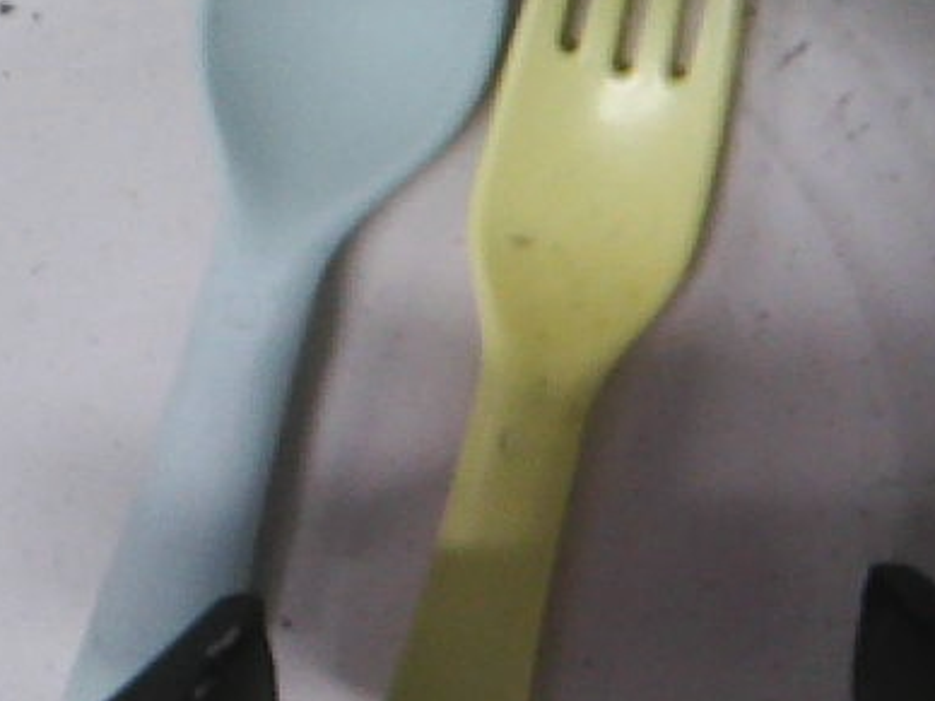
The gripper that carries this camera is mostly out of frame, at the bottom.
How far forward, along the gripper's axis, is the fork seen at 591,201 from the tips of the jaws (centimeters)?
2.4 centimeters along the approach axis.

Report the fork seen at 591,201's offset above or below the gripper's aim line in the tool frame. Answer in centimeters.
You'd move 4.1 centimeters up.

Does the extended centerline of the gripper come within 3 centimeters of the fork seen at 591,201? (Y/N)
N

